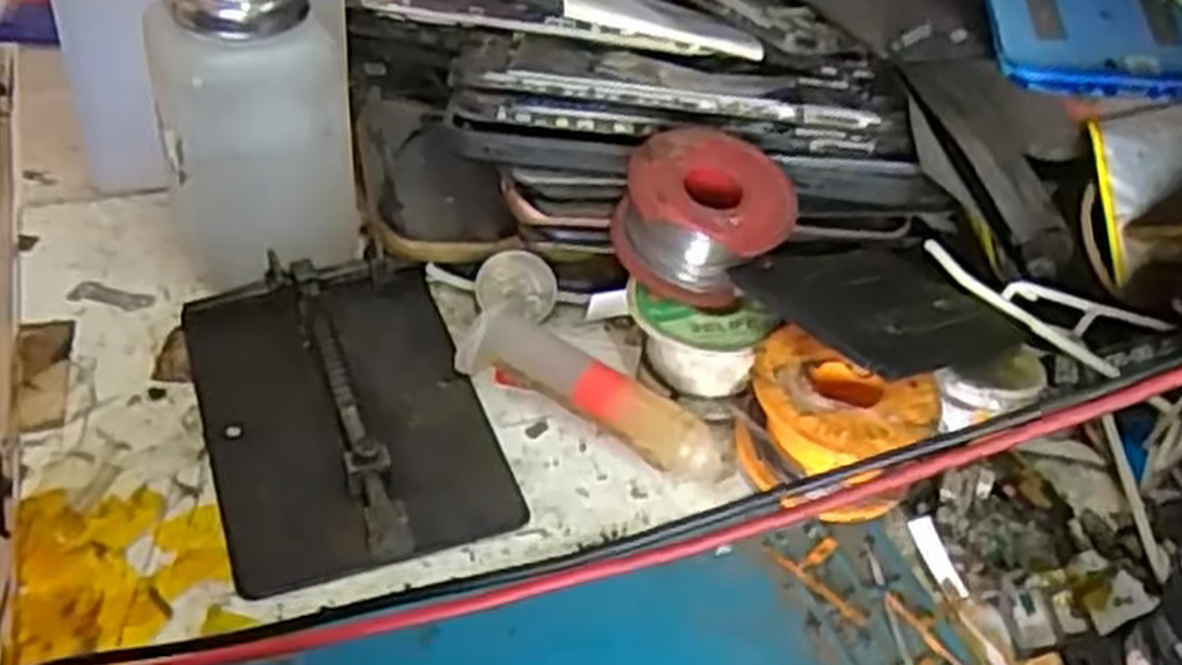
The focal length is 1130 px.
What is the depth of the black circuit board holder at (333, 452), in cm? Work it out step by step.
Edge pixels: (305, 263), (386, 565)
Actual size ≈ 9.3 cm
Apparent size = √((386 − 305)² + (565 − 263)²) = 313 px
Depth = focal length × actual size ÷ apparent size = 1130 × 9.3 ÷ 313 = 33.6 cm
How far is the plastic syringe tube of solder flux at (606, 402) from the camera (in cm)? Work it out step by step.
Edge pixels: (460, 339), (725, 466)
Actual size ≈ 8.9 cm
Apparent size = √((725 − 460)² + (466 − 339)²) = 294 px
Depth = focal length × actual size ÷ apparent size = 1130 × 8.9 ÷ 294 = 34.2 cm
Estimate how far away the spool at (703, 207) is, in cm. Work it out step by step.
Edge pixels: (611, 219), (796, 219)
Actual size ≈ 5.8 cm
Apparent size = 796 − 611 = 185 px
Depth = focal length × actual size ÷ apparent size = 1130 × 5.8 ÷ 185 = 35.4 cm
